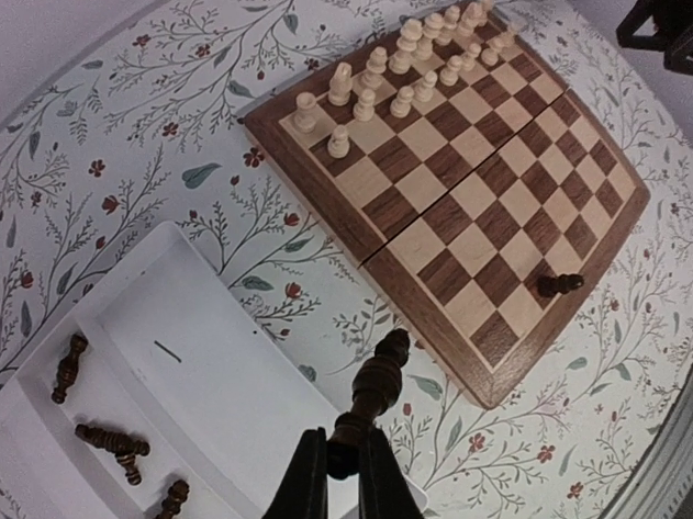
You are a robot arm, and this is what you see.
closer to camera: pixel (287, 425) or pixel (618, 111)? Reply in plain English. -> Between pixel (287, 425) and pixel (618, 111), the one closer to the camera is pixel (287, 425).
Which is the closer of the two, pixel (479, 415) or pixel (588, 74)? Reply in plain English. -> Looking at pixel (479, 415) and pixel (588, 74), what sits nearer the lens is pixel (479, 415).
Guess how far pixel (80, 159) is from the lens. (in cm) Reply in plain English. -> Along the camera's viewing axis, pixel (80, 159) is 26.6 cm out.
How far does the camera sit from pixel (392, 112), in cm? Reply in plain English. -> Relative to the camera, pixel (392, 112) sits at a depth of 27.3 cm.
